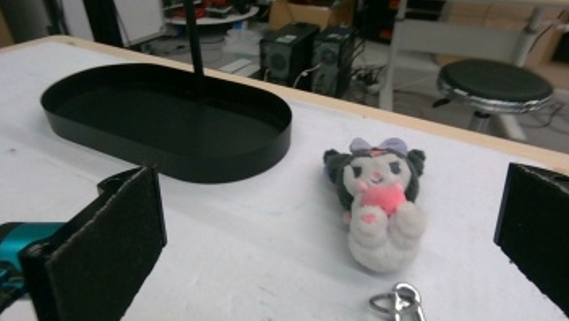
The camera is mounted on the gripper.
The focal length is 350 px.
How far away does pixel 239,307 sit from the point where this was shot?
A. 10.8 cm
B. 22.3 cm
B
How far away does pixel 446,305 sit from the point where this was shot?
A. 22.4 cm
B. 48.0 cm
A
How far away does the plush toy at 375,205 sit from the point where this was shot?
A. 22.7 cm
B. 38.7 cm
A
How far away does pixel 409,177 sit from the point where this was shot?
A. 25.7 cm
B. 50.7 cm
A
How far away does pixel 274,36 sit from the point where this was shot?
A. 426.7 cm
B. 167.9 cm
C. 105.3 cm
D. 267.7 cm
B
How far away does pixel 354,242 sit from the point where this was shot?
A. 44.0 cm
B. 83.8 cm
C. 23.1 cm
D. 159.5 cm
C
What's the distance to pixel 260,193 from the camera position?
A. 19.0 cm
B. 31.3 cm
B
